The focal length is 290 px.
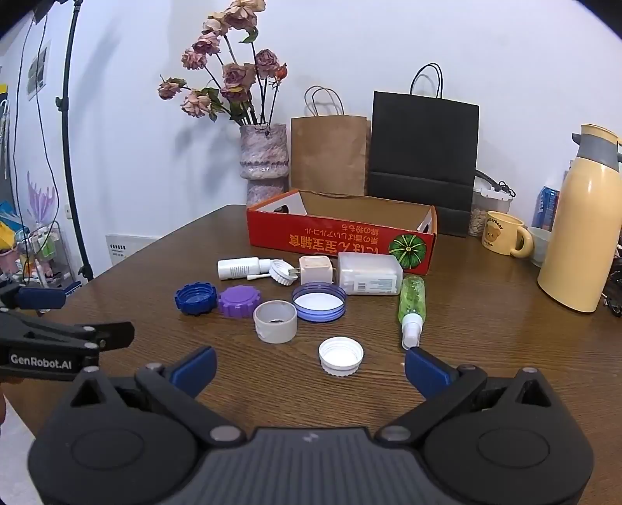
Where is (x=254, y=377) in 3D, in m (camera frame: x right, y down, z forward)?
(-0.053, 0.089, 0.254)

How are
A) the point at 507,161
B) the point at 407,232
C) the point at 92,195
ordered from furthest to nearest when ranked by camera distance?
the point at 92,195, the point at 507,161, the point at 407,232

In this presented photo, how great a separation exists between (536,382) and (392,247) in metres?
0.385

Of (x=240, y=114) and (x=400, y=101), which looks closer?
(x=400, y=101)

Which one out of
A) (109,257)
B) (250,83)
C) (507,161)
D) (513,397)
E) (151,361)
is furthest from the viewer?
(109,257)

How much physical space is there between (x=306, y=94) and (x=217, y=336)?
702 mm

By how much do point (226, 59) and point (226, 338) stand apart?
0.863m

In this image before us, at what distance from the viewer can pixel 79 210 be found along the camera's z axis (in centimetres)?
114.8

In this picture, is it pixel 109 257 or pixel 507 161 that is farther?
pixel 109 257

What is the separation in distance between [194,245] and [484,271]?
0.567 metres

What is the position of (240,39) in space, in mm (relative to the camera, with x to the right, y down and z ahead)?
(-219, -744, 634)

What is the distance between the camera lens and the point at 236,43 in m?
0.643

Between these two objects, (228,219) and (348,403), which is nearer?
(348,403)

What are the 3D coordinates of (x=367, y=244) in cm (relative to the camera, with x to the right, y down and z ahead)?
(9.0, -5.9, 45.4)

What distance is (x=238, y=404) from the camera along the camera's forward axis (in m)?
0.225

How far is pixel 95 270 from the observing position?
1.302m

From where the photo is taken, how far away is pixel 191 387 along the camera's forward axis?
3.80 inches

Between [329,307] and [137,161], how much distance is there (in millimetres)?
1051

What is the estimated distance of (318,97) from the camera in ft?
2.242

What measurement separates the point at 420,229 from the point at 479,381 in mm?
587

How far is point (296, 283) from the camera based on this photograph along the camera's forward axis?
16.20 inches

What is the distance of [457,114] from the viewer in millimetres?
518

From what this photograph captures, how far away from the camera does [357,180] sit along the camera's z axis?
2.281 ft
